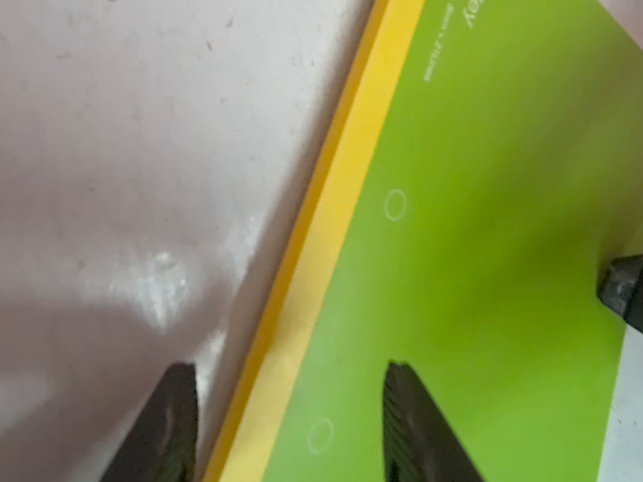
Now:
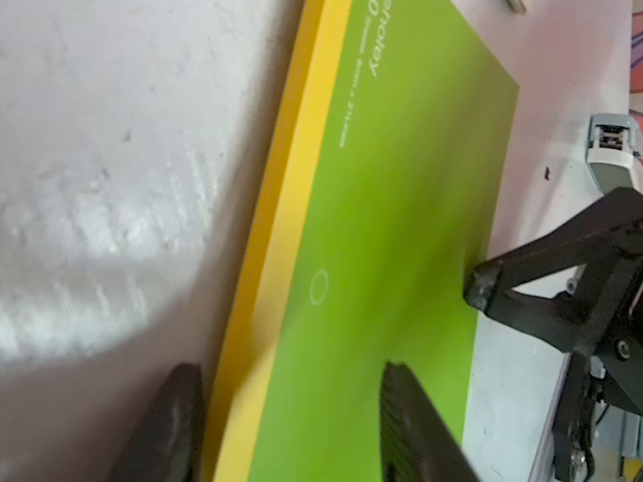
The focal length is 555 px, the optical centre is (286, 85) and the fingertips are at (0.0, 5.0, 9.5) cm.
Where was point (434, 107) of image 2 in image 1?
[552, 84]
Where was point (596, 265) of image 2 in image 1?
out of view
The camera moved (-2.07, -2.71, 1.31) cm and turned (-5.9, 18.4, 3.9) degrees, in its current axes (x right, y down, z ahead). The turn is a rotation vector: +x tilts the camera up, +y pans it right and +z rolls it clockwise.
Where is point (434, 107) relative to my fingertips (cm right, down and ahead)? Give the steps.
Match in image 1: (552, 84)
Lens distortion: small
With the camera's turn undone = (552, 84) rotated by (5.9, -18.4, -3.9) degrees = (355, 18)
Disparity in y = 18 - 107 = -89 px
Pixels from centre = 18 - 85 = -67 px
Depth = (focal length × move down - pixels from centre × move ahead) / disparity = (555 × (-2.71) - (-67) × 1.31) / (-89) = (-1504.05 - (-87.77)) / (-89) = -1416.28 / (-89) = 15.9 cm
Right of the camera = (x - centre x) × depth / focal length = (434 - 286) × 15.9 / 555 = 4.2 cm
Down from the camera = (y - centre y) × depth / focal length = (107 - 85) × 15.9 / 555 = 0.6 cm
Offset = (right, down, depth) - fingertips = (4.2, 0.6, 15.9) - (0.0, 5.0, 9.5) = (4.2, -4.4, 6.4) cm
Between the fingers? no
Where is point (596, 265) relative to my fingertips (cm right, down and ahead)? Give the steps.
Match in image 1: out of view, so can't triangulate
Depth ≈ 21.7 cm
Right of the camera ≈ 12.1 cm
Down from the camera ≈ 6.6 cm
Offset = (right, down, depth) - fingertips = (12.1, 6.6, 21.7) - (0.0, 5.0, 9.5) = (12.1, 1.6, 12.2) cm
Between the fingers? no
